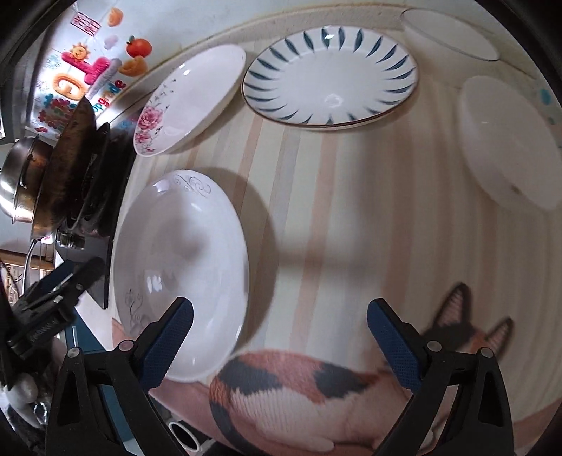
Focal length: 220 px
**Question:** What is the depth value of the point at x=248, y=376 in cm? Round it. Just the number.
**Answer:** 17

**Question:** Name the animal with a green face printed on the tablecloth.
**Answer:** The animal printed on the tablecloth doesn't have a green face; it is a brownish-orange and white fox-like or dog-like animal with dark ears.

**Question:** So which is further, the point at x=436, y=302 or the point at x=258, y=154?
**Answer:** point at x=258, y=154

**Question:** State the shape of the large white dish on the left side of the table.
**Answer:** Oval

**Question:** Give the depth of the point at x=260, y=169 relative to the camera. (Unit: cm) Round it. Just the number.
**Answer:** 20

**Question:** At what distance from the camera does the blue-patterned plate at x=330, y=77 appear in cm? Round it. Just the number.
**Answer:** 19

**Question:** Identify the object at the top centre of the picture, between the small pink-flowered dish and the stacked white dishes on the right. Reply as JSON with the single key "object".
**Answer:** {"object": "white plate with blue dashes around its rim"}

